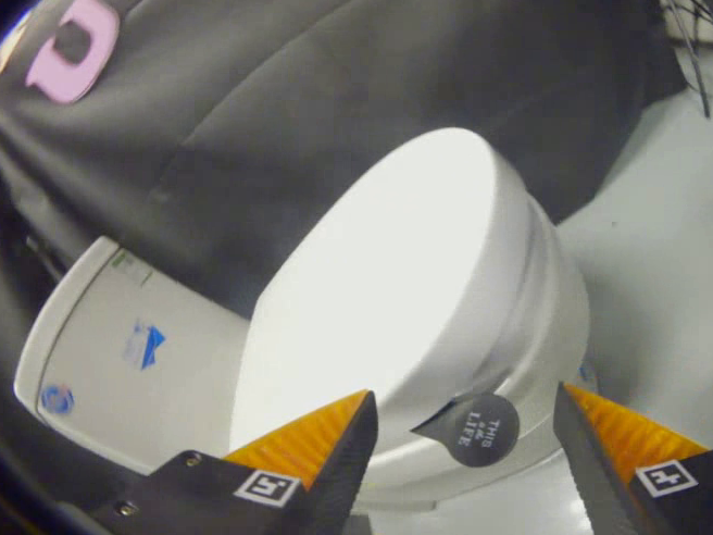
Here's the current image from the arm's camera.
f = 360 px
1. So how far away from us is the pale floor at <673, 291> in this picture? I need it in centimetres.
The pale floor at <673, 291> appears at a camera distance of 45.8cm.
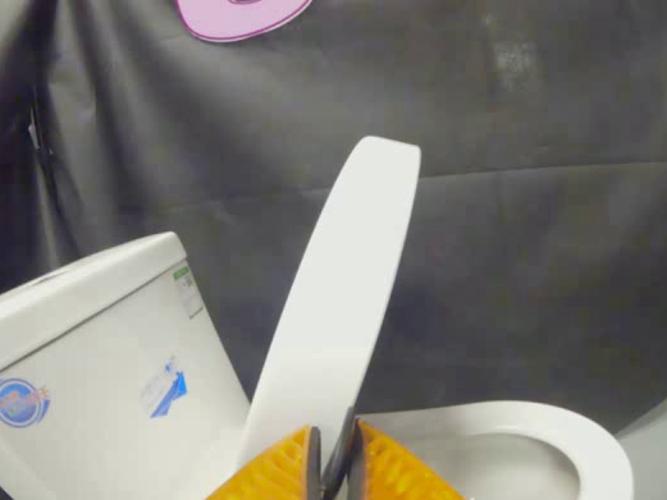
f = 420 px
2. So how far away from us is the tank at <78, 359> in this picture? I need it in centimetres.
The tank at <78, 359> appears at a camera distance of 27.9cm.
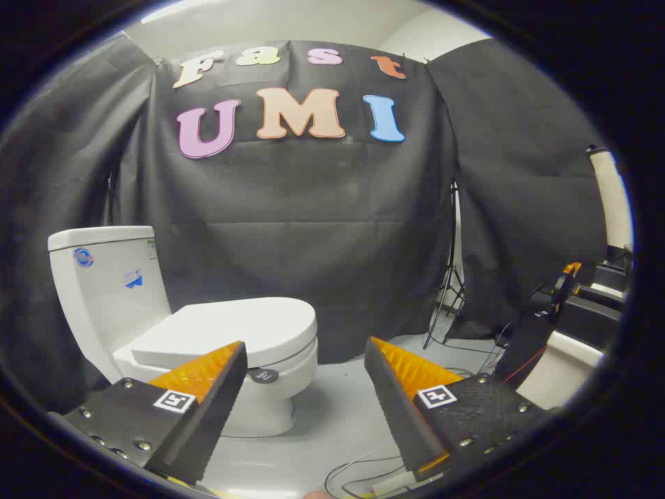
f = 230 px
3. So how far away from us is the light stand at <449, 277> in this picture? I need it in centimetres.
The light stand at <449, 277> appears at a camera distance of 105.1cm.
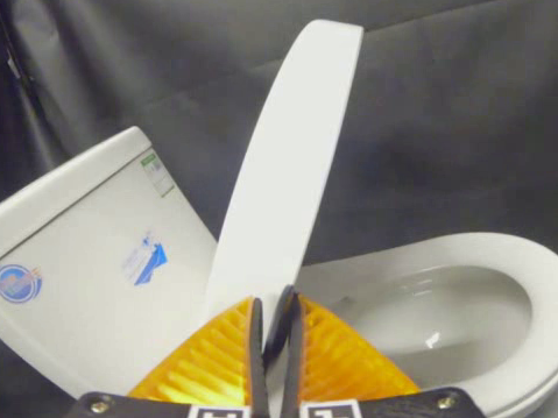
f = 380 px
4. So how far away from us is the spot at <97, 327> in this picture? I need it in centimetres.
The spot at <97, 327> appears at a camera distance of 34.7cm.
